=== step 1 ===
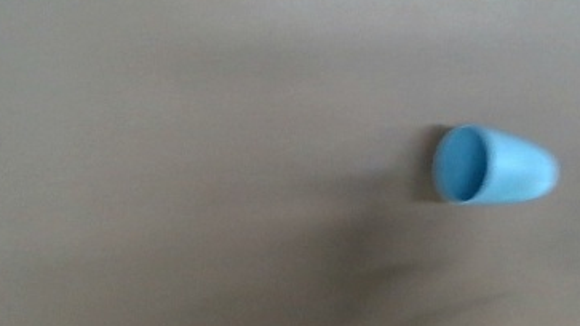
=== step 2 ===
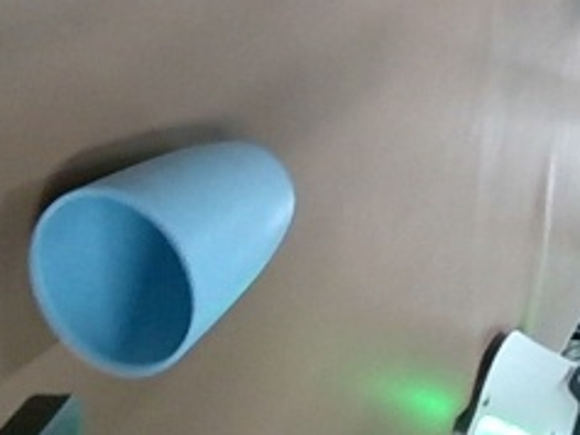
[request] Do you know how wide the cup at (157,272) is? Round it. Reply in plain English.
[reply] Best guess: 8 centimetres.
